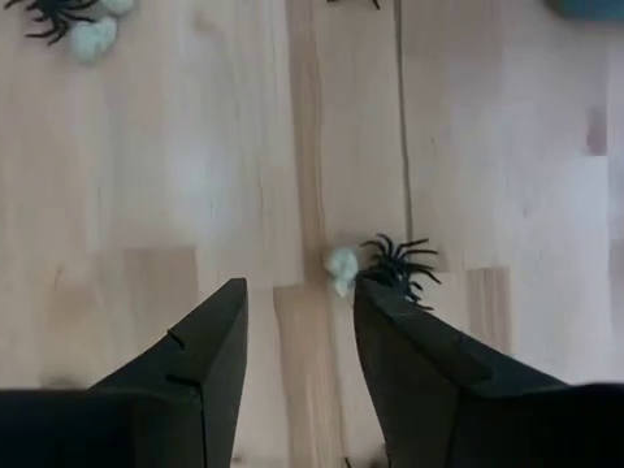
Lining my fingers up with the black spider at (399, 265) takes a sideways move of 4 centimetres to the right.
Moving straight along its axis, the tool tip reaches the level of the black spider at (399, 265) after 6 centimetres.
